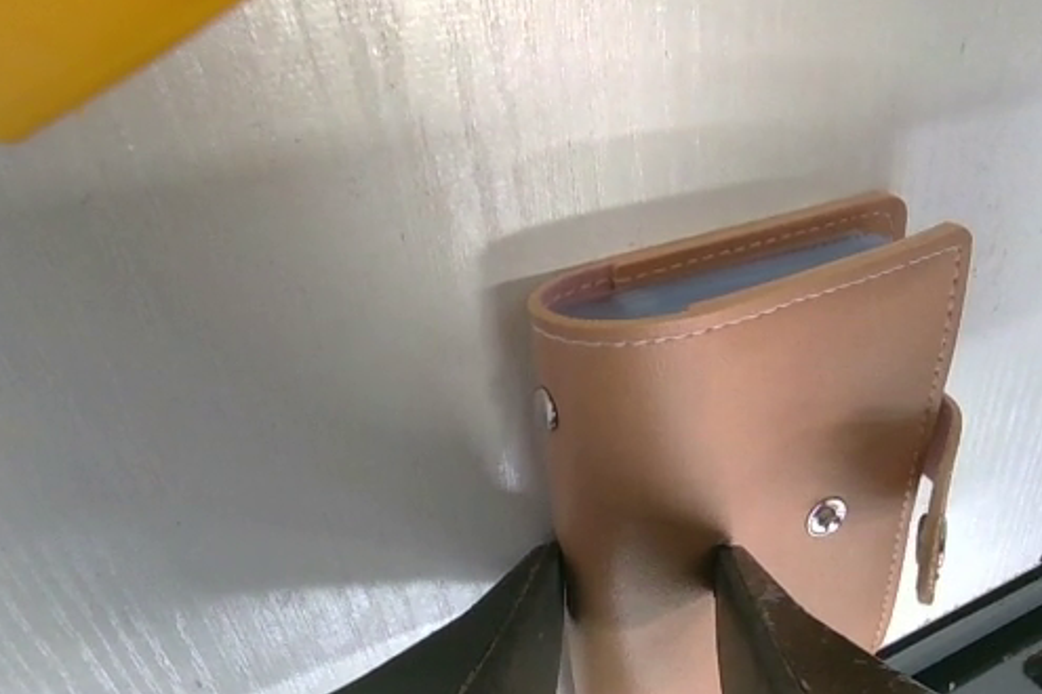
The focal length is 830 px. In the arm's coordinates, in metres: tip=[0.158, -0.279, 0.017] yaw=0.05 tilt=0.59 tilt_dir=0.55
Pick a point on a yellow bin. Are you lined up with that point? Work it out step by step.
Yellow bin: at (43, 55)
Spot straight below the gripper: (635, 562)
Gap right in the picture ~ -0.059 m
Gap up in the picture ~ 0.091 m
Picture right, in the arm's axes = (cos(yaw), sin(yaw)) = (cos(0.05), sin(0.05)) = (0.999, 0.050)
Picture up, in the arm's axes = (-sin(yaw), cos(yaw)) = (-0.050, 0.999)
Move = gap right * picture right + gap up * picture up = -0.059 * (0.999, 0.050) + 0.091 * (-0.050, 0.999) = (-0.063, 0.088) m
Goal = tip + move = (0.158, -0.279) + (-0.063, 0.088) = (0.095, -0.191) m
Length of the move = sqrt((-0.063)**2 + 0.088**2) = 0.108 m
Lined up (within 0.02 m)? 0.108 >= 0.02, so no
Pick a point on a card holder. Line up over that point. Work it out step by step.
Card holder: at (763, 411)
Spot straight below the gripper: (635, 562)
Gap right in the picture ~ 0.020 m
Gap up in the picture ~ 0.030 m
Picture right, in the arm's axes = (cos(yaw), sin(yaw)) = (cos(0.05), sin(0.05)) = (0.999, 0.050)
Picture up, in the arm's axes = (-sin(yaw), cos(yaw)) = (-0.050, 0.999)
Move = gap right * picture right + gap up * picture up = 0.020 * (0.999, 0.050) + 0.030 * (-0.050, 0.999) = (0.018, 0.031) m
Goal = tip + move = (0.158, -0.279) + (0.018, 0.031) = (0.176, -0.248) m
Length of the move = sqrt(0.018**2 + 0.031**2) = 0.036 m
Lined up to begin with (within 0.02 m)? 0.036 >= 0.02, so no
